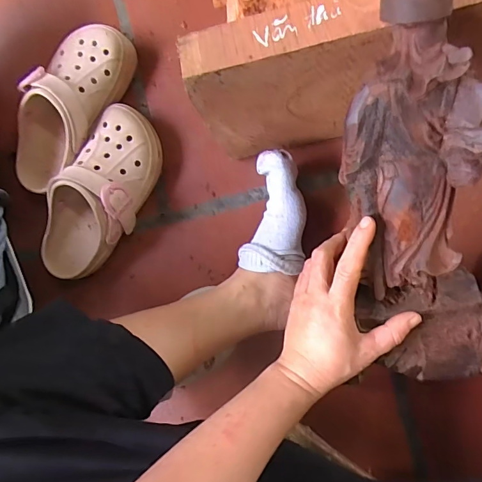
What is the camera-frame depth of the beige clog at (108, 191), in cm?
54.9
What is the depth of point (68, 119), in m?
0.514
